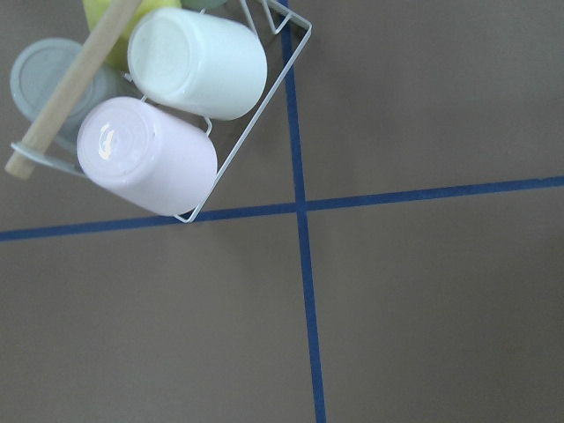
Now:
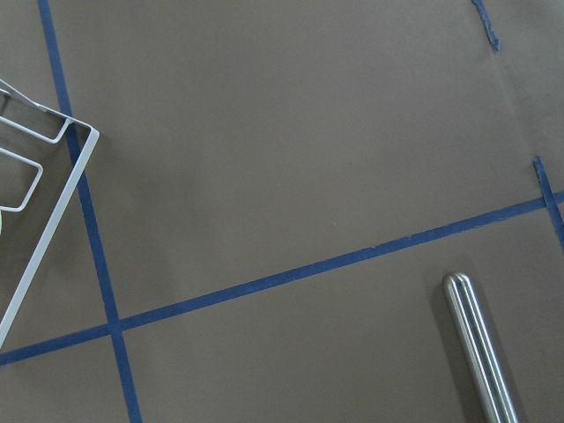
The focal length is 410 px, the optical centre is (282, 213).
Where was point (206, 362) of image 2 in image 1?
[375, 250]
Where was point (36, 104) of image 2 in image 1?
out of view
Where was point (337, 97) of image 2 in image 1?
[533, 37]
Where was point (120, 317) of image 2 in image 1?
[306, 199]
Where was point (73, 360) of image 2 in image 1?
[262, 227]
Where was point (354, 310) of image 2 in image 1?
[512, 231]
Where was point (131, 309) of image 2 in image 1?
[317, 194]
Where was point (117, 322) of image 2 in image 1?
[303, 203]
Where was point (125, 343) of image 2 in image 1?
[308, 221]
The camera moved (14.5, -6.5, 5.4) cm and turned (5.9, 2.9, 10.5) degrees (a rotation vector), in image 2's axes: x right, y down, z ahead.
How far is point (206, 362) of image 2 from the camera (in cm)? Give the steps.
Same point in image 1: (375, 250)
Lens distortion: small
Corrected for the turn = (375, 250) rotated by (-5.9, -2.9, -10.5) degrees = (364, 276)
Disparity in x = 364 - 206 = 158 px
Pixels from centre = 364 - 282 = 82 px
Depth = (focal length * move right - pixels from centre * move ahead) / disparity = (410 * 14.5 - 82 * 5.4) / 158 = (5945 - 442.8) / 158 = 5502.2 / 158 = 34.8 cm
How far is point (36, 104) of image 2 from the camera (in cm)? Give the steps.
Same point in image 1: out of view, so can't triangulate
Depth by eye ≈ 36.3 cm
